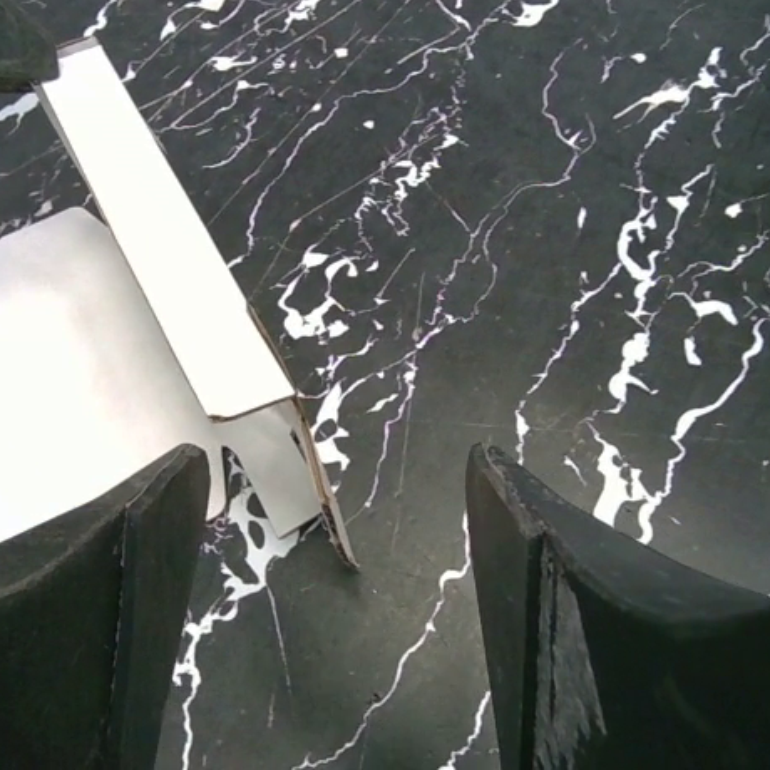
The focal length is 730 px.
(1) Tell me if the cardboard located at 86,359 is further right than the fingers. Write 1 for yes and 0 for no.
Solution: 0
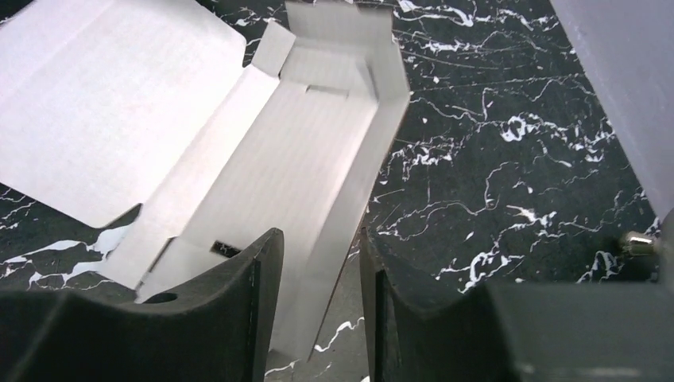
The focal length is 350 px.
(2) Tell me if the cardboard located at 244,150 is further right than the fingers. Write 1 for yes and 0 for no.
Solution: 0
